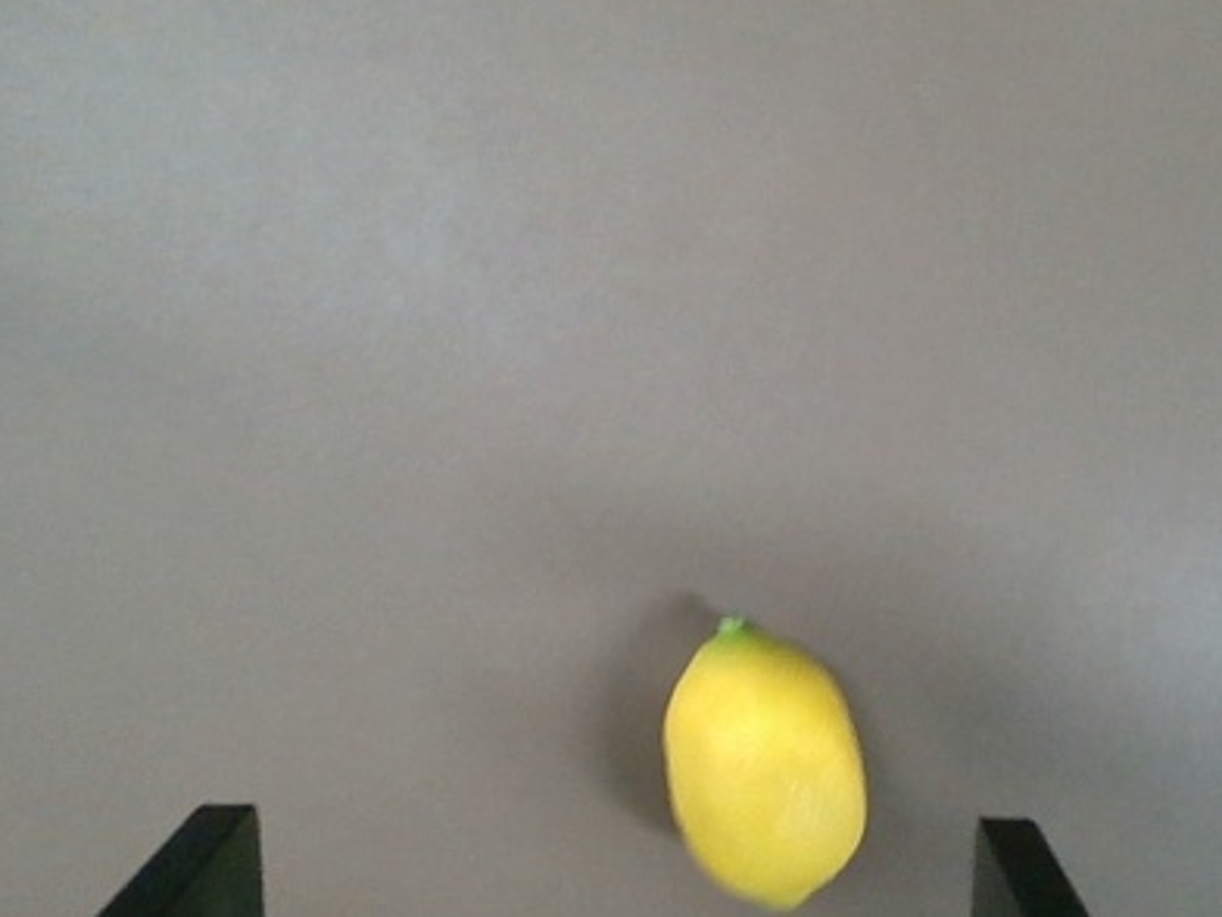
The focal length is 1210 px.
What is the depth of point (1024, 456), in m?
0.437
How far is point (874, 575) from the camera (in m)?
0.434
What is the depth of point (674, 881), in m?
0.432
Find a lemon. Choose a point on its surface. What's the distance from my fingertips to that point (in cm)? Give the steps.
Where the fingertips would meet: pixel (619, 876), depth ≈ 16.4 cm
Lemon: pixel (765, 771), depth ≈ 37.2 cm
Ahead = object depth - fingertip depth = 37.2 - 16.4 = 20.8 cm
Right of the fingertips ≈ 3.2 cm
Down from the fingertips ≈ 4.6 cm
Total distance = √(ahead² + right² + down²) = √(20.8² + 3.2² + 4.6²) = 21.5 cm
